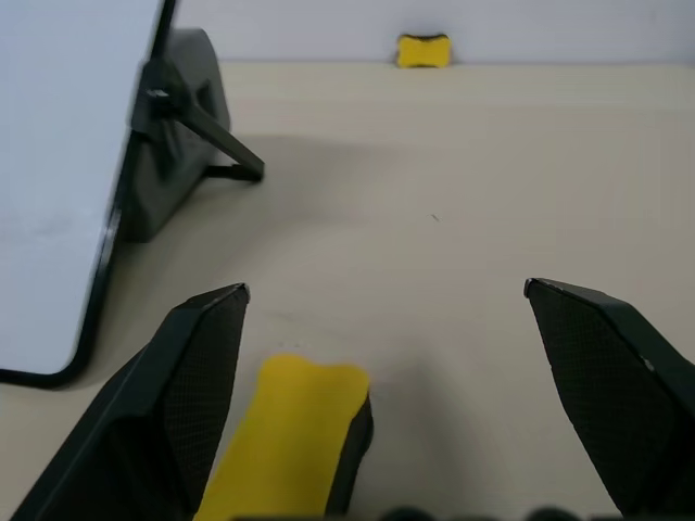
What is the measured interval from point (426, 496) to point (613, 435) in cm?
6.8

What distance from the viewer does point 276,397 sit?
0.443 feet

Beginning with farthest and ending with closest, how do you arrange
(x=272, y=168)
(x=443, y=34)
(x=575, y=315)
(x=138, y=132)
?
(x=443, y=34)
(x=272, y=168)
(x=138, y=132)
(x=575, y=315)

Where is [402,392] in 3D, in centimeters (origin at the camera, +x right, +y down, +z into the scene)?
(2.1, 4.6, 14.9)

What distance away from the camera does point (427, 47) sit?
18.84 inches

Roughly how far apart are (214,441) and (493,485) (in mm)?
87

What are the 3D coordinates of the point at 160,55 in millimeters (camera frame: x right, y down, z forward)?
(-75, -85, 176)

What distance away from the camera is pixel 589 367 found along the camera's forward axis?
0.254 ft

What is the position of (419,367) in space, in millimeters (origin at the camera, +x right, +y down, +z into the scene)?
(28, 39, 156)

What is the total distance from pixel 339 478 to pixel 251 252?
0.12 meters

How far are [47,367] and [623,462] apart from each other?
16.8 cm

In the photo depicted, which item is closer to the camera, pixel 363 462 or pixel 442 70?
pixel 363 462

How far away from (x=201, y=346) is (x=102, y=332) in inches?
4.76

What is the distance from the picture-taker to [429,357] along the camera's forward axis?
0.16m

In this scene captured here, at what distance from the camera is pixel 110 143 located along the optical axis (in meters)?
0.17

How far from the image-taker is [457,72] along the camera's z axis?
0.49 metres

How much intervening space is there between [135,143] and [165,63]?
3.7 cm

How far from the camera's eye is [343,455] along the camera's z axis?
121 millimetres

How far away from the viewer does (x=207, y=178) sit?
0.27m

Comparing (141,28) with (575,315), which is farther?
(141,28)

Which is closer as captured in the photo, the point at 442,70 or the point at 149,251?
the point at 149,251

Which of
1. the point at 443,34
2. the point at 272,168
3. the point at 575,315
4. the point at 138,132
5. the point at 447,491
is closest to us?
the point at 575,315

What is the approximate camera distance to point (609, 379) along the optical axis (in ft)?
0.23
